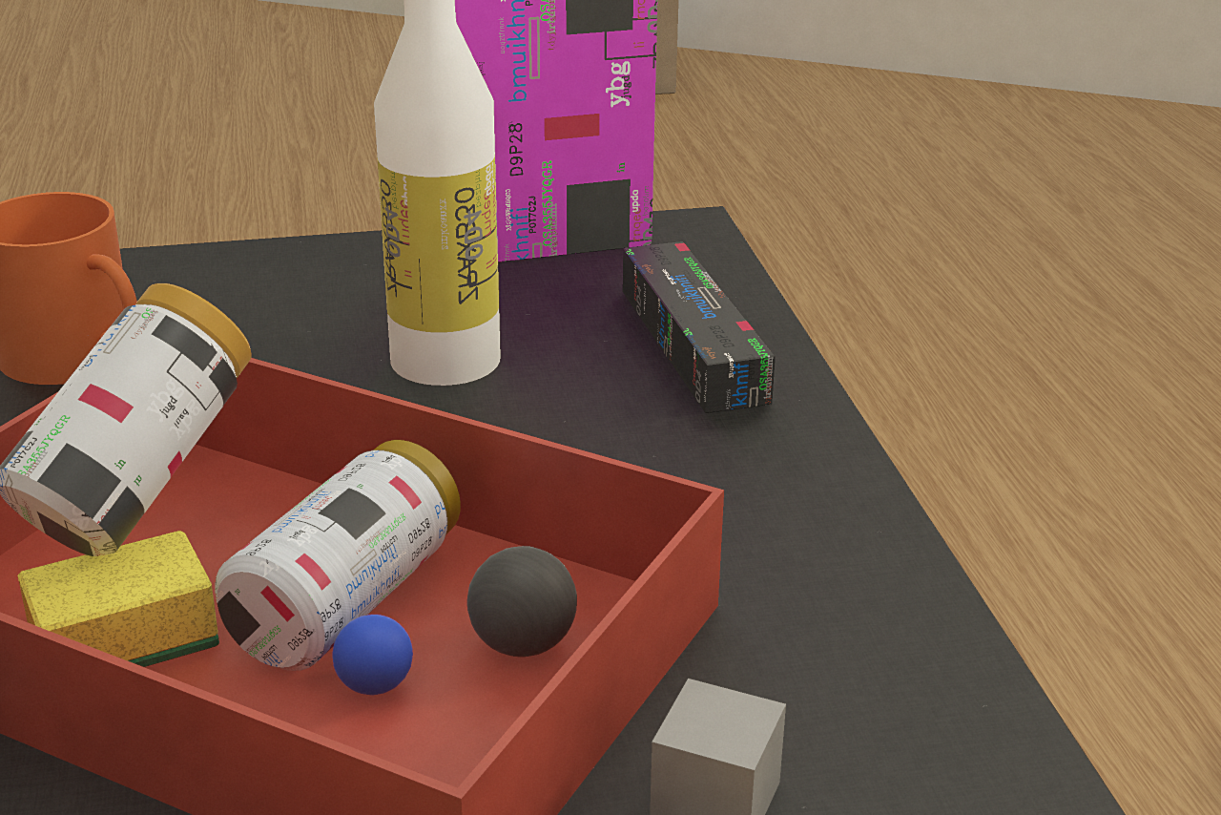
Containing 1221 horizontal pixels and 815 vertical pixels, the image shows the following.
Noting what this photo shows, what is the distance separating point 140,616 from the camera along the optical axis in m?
0.829

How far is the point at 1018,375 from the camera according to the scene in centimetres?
282.1

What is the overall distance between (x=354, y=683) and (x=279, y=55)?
3712 mm

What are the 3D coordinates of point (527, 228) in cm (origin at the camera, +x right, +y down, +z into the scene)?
(-6.5, -13.8, 127.5)

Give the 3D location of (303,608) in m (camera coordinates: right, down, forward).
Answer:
(-0.150, 0.098, 0.803)

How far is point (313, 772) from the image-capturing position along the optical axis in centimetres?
70.0

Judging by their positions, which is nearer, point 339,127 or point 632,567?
point 632,567

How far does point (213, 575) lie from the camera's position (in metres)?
0.914

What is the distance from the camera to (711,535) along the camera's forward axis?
86.1 centimetres

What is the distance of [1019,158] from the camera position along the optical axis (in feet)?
12.156

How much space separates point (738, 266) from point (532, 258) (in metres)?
0.161

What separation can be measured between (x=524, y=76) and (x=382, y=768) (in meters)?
0.666

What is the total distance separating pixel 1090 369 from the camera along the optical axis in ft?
9.324

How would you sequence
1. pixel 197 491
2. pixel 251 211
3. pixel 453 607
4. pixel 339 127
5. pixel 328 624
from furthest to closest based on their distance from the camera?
1. pixel 339 127
2. pixel 251 211
3. pixel 197 491
4. pixel 453 607
5. pixel 328 624

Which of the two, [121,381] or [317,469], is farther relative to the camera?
[317,469]

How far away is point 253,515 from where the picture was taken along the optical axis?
3.171 feet

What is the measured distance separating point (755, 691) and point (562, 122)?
55.1 cm
